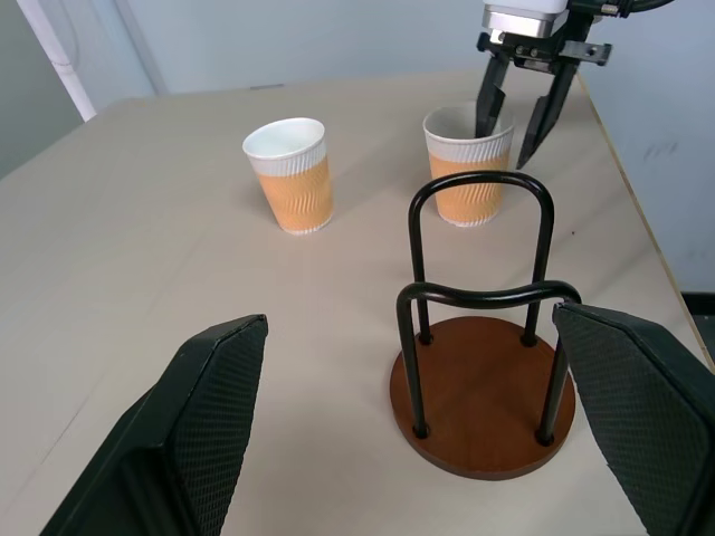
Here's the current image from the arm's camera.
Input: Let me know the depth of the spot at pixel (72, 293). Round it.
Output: approx. 40 cm
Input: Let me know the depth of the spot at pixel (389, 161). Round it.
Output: approx. 47 cm
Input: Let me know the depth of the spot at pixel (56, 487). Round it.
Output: approx. 26 cm
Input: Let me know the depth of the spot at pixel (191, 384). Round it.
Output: approx. 7 cm
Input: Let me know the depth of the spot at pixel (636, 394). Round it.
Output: approx. 7 cm
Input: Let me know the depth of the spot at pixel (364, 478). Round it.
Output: approx. 24 cm
